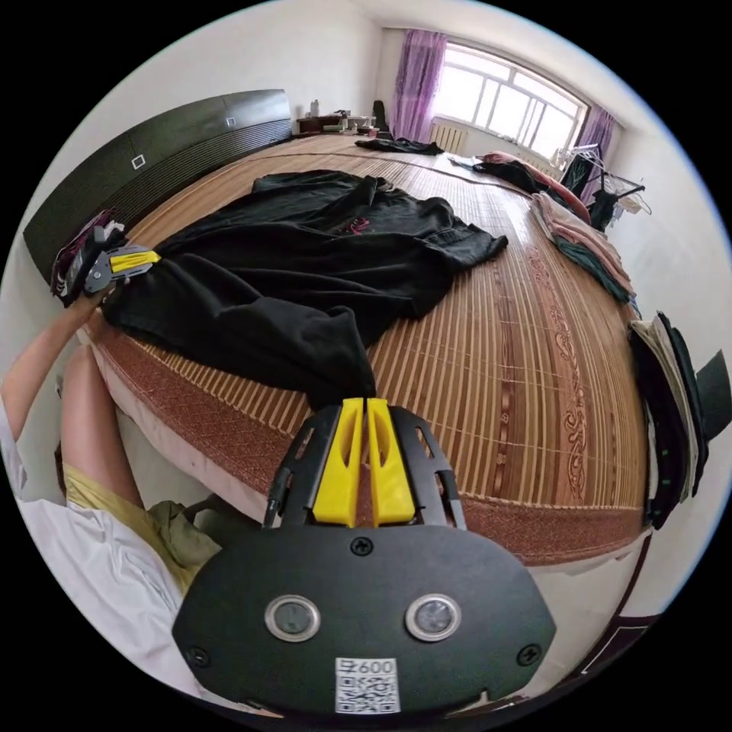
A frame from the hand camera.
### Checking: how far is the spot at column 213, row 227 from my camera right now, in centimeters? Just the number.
40.2

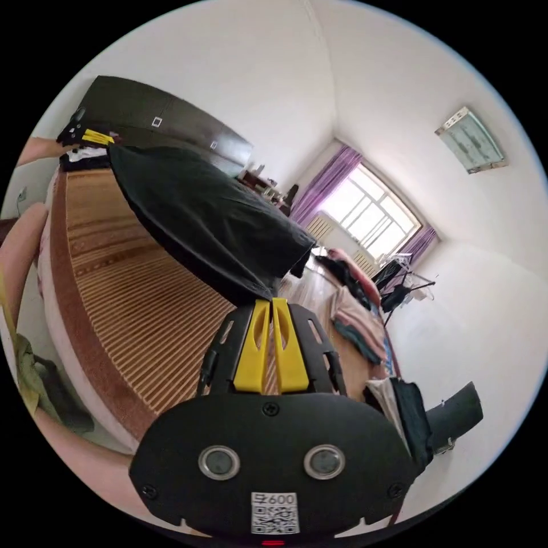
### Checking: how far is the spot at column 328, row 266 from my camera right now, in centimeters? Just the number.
142.6

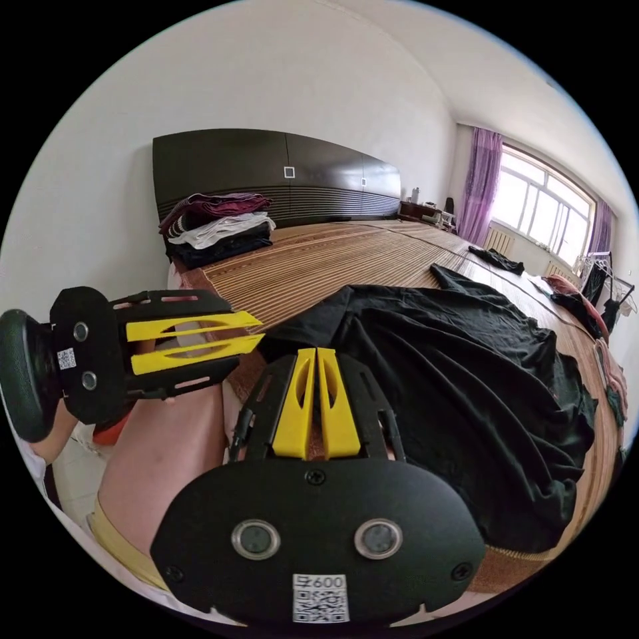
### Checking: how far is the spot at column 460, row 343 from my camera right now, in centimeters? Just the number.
29.3

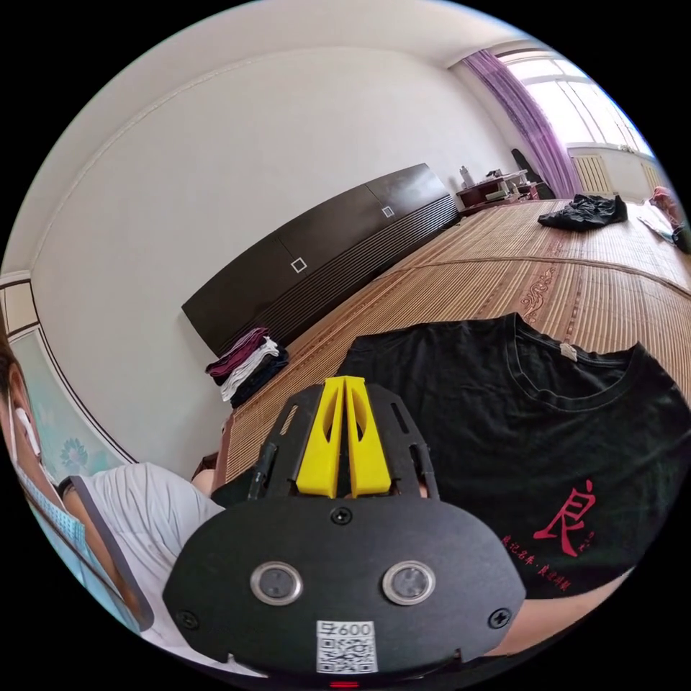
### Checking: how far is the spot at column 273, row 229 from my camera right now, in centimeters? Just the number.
124.6

